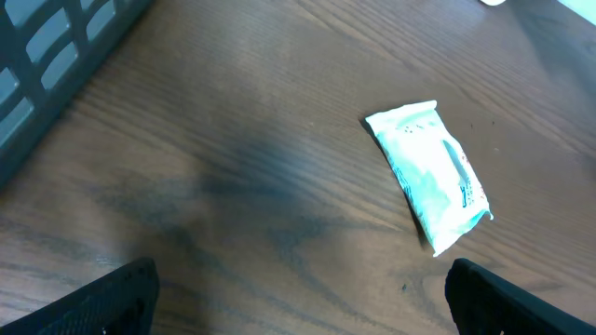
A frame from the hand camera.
**gripper aperture needed for the white wipes pack @ (429,163)? A rough figure will do. Answer in a sentence.**
It's about 6 cm across.

**Quick question, how long is the white wipes pack @ (429,163)? A rough figure will do. Tell me briefly.**
Roughly 12 cm at its longest.

